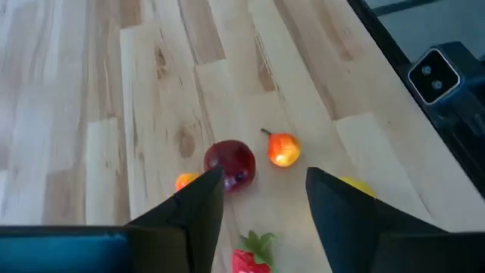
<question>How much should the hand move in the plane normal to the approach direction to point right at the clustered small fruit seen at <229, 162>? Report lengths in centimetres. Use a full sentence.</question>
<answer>To line the gripper up with the clustered small fruit seen at <229, 162> in its own frame, it should move 2.2 cm left and 3.4 cm down.</answer>
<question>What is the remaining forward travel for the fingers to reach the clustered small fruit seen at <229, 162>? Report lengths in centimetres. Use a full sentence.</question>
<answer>In the pointing direction, the distance still to close between the jaws and the clustered small fruit seen at <229, 162> is 9.0 cm.</answer>
